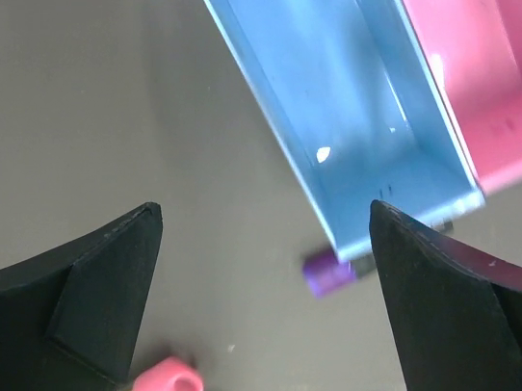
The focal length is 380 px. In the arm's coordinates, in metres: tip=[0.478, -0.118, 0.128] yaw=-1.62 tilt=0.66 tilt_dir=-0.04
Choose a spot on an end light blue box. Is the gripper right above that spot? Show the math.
End light blue box: at (304, 3)
Spot straight below the gripper: (267, 156)
Error right in the picture: about 0.022 m
Error up in the picture: about 0.094 m
Picture right, in the arm's axes = (cos(yaw), sin(yaw)) = (cos(-1.62), sin(-1.62)) = (-0.049, -0.999)
Picture up, in the arm's axes = (-sin(yaw), cos(yaw)) = (0.999, -0.049)
Move = error right * picture right + error up * picture up = 0.022 * (-0.049, -0.999) + 0.094 * (0.999, -0.049) = (0.093, -0.027) m
New position = tip + move = (0.478, -0.118) + (0.093, -0.027) = (0.571, -0.145) m
Length of the move = sqrt(0.093^2 + (-0.027)^2) = 0.097 m
Lined up (within 0.02 m)? 0.097 >= 0.02, so no
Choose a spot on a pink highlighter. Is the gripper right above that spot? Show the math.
Pink highlighter: at (171, 376)
Spot straight below the gripper: (267, 156)
Error right in the picture: about -0.070 m
Error up in the picture: about -0.159 m
Picture right, in the arm's axes = (cos(yaw), sin(yaw)) = (cos(-1.62), sin(-1.62)) = (-0.049, -0.999)
Picture up, in the arm's axes = (-sin(yaw), cos(yaw)) = (0.999, -0.049)
Move = error right * picture right + error up * picture up = -0.070 * (-0.049, -0.999) + (-0.159) * (0.999, -0.049) = (-0.155, 0.078) m
New position = tip + move = (0.478, -0.118) + (-0.155, 0.078) = (0.323, -0.040) m
Length of the move = sqrt((-0.155)^2 + 0.078^2) = 0.174 m
Lined up (within 0.02 m)? 0.174 >= 0.02, so no
